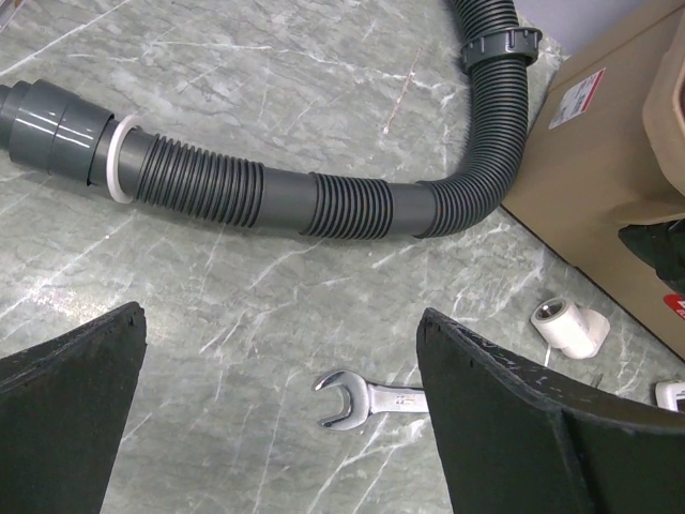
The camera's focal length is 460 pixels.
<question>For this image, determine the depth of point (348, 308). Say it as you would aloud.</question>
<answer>thirty-six centimetres</answer>
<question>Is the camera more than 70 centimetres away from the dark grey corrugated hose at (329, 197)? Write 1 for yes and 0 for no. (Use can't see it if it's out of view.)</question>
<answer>0</answer>
